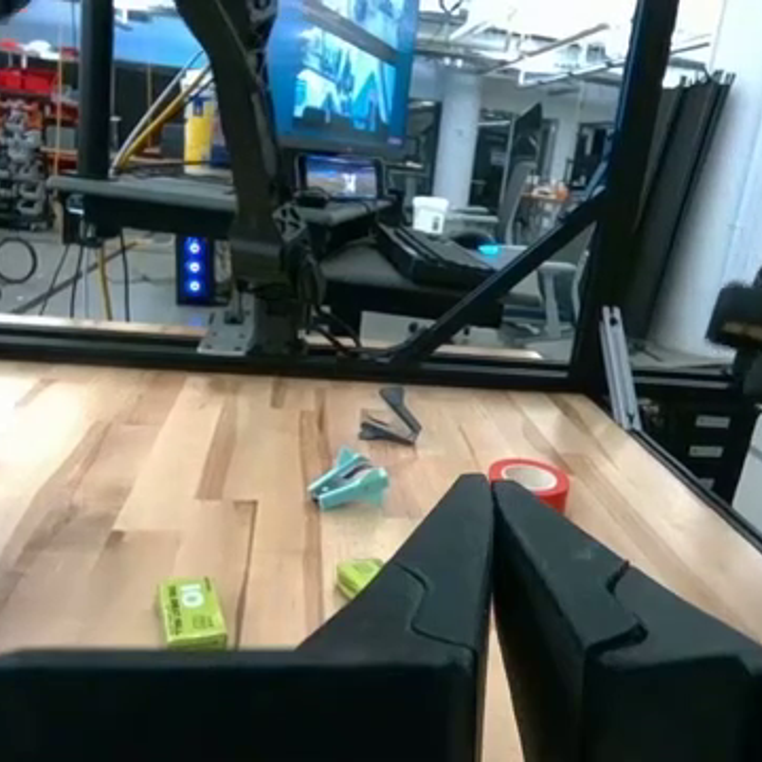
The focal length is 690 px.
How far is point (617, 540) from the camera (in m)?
0.50
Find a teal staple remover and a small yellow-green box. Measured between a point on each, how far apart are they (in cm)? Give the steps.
Teal staple remover: at (352, 483), depth ≈ 51.3 cm
Small yellow-green box: at (189, 600), depth ≈ 36.1 cm
Gap in the image plane ≈ 8.1 cm
Depth gap = 51.3 − 36.1 = 15.2 cm
Straight-line distance = √(gap in the image plane² + depth gap²) = √(8.1² + 15.2²) = 17.2 cm
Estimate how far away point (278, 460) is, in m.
0.55
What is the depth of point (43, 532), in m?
0.42
